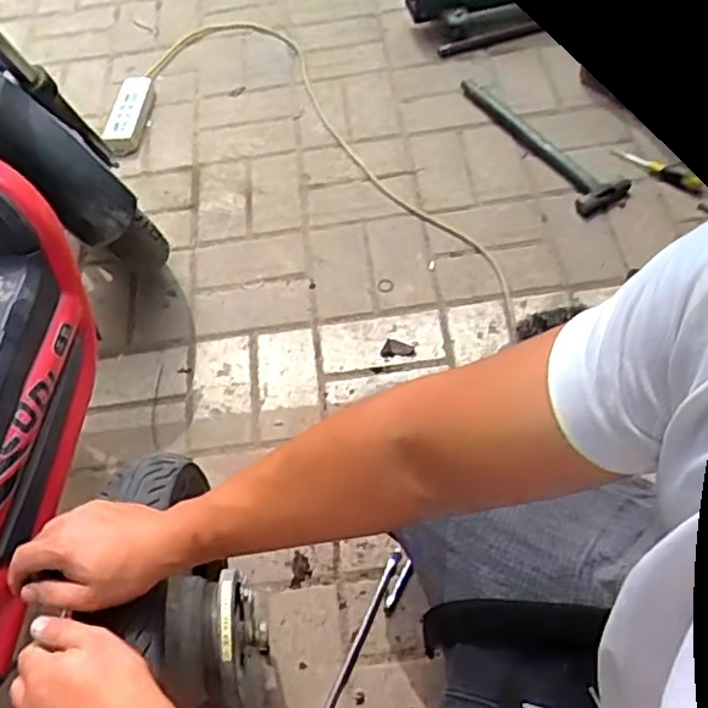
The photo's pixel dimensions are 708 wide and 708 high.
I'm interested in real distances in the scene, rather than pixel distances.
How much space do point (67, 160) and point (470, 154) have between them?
0.588m

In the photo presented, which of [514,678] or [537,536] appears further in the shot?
[537,536]

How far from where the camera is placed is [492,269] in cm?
106.5

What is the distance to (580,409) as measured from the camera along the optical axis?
341 mm

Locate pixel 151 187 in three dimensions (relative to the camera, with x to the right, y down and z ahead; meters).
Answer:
(-0.359, -0.296, 1.275)

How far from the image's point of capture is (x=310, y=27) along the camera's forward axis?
1.228 metres

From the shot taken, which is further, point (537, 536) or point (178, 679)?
point (178, 679)

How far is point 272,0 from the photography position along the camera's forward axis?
1.298 metres

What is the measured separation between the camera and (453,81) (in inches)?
46.20

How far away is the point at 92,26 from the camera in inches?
61.34

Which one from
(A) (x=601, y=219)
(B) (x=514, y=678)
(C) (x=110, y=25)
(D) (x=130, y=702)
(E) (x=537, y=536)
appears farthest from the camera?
(C) (x=110, y=25)

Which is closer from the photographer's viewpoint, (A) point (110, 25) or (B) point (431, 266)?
(B) point (431, 266)

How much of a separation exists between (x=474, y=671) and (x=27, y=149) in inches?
31.32

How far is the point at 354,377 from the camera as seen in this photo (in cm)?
102.1

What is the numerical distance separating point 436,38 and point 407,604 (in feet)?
2.874

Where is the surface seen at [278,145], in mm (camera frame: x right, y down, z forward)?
(-131, -362, 1249)

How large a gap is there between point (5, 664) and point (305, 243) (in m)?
0.711

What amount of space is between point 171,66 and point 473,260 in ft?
2.428

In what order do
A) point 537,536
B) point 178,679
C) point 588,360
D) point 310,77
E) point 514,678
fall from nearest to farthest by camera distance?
point 588,360 < point 514,678 < point 537,536 < point 178,679 < point 310,77

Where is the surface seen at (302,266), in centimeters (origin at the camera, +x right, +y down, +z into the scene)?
(-8.1, -13.7, 112.6)

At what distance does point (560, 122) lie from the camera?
110.4 cm

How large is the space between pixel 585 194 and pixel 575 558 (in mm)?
683

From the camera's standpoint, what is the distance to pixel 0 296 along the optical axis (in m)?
0.733
